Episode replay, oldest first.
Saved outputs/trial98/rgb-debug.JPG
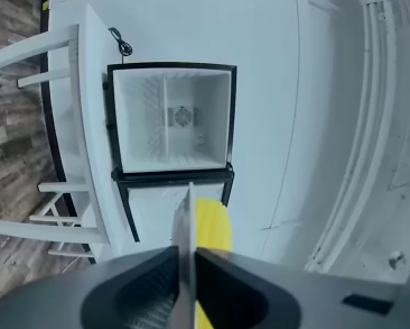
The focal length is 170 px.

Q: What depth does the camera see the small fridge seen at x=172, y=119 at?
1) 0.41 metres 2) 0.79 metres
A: 2)
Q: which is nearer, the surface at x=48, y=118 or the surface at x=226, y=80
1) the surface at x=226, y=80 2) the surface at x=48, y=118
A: 1)
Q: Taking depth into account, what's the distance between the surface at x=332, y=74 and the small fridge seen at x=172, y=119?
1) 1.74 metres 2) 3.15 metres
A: 1)
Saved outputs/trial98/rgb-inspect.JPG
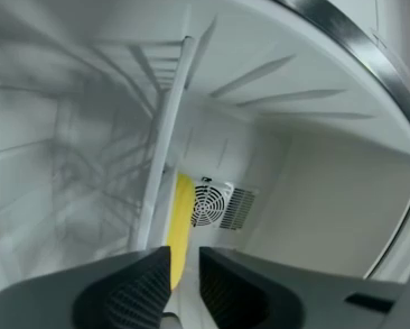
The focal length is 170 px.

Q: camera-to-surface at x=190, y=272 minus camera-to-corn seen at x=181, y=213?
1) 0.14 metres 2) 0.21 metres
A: 1)
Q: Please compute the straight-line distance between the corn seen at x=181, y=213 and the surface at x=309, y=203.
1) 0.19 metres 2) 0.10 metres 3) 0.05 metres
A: 1)
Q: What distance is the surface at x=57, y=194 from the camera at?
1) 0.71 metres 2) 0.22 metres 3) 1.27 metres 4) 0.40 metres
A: 2)
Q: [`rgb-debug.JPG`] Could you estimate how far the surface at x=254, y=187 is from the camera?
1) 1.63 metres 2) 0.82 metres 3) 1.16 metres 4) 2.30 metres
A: 1)
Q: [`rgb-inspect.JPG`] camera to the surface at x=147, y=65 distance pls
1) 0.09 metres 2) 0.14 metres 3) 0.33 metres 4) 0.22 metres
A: 2)
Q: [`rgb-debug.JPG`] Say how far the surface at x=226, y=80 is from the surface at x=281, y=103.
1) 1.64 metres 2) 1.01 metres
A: 2)
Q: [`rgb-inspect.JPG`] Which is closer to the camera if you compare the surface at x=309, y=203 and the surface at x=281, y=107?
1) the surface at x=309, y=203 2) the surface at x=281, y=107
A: 2)
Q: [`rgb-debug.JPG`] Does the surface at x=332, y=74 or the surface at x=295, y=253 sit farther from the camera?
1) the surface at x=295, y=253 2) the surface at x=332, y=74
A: 1)
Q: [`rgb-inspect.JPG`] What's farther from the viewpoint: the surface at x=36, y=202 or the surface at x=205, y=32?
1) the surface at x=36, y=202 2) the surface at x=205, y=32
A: 1)
